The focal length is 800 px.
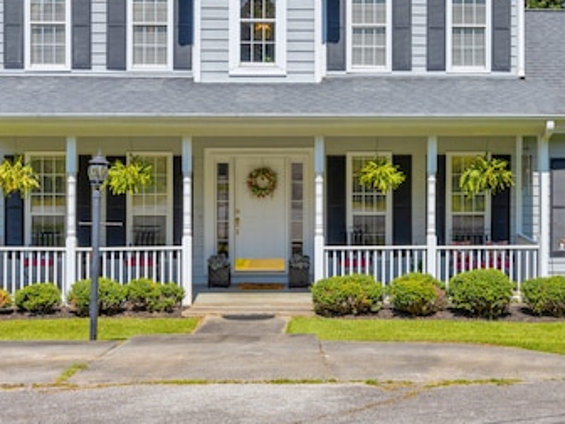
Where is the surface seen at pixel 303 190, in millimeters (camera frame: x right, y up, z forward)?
(403, 398, 15128)

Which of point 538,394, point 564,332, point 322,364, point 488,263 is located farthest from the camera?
point 488,263

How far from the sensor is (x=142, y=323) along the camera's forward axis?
478 inches

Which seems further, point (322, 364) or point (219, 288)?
point (219, 288)

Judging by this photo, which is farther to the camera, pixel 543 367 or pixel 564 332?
pixel 564 332

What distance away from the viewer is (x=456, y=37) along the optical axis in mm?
14795

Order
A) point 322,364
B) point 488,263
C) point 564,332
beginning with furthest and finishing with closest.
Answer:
point 488,263
point 564,332
point 322,364

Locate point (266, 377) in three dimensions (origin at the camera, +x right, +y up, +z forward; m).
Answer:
(-0.15, -1.68, 8.30)

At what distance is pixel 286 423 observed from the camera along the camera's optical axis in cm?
671

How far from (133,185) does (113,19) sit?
3.24 meters

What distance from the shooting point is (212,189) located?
1519cm

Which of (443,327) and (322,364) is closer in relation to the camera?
(322,364)

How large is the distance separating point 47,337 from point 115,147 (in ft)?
15.5

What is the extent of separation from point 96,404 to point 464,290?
670cm

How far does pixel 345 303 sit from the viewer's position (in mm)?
12589

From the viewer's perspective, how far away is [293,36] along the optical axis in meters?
14.5

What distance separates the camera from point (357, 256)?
14.3 metres

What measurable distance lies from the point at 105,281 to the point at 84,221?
8.09 ft

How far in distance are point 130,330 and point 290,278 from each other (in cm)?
384

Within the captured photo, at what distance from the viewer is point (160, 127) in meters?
13.2

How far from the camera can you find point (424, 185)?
15.0 m

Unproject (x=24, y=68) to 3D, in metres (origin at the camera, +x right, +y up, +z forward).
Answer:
(-4.72, 2.65, 15.15)

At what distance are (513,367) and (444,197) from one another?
6564 millimetres
